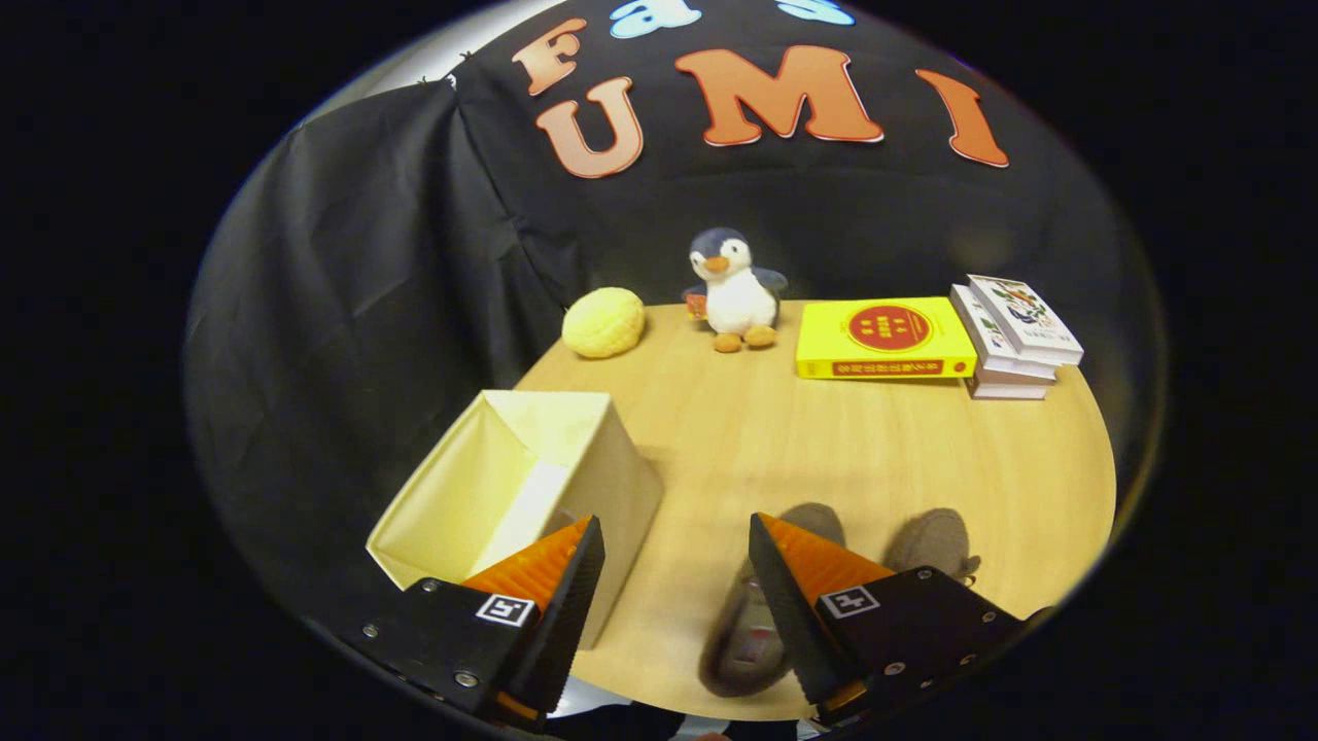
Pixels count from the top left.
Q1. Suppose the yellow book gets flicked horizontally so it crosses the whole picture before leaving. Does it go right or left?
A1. Left.

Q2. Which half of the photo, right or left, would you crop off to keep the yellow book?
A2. Left.

